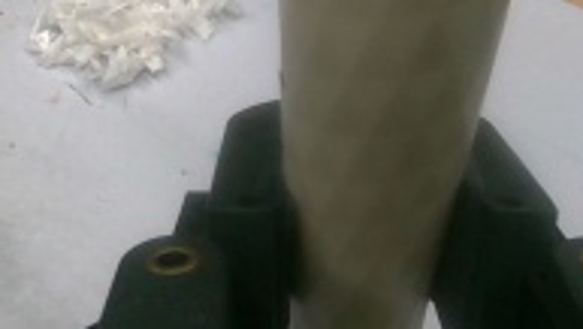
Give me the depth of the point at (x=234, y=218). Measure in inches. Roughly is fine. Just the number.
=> 3
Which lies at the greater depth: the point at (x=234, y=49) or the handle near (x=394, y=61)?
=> point at (x=234, y=49)
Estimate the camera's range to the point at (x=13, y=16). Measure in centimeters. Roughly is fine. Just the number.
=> 39
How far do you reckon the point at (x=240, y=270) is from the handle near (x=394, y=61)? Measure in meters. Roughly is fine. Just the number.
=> 0.03
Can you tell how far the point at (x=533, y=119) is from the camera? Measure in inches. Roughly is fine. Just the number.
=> 14
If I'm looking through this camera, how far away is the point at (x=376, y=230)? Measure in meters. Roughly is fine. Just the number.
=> 0.08
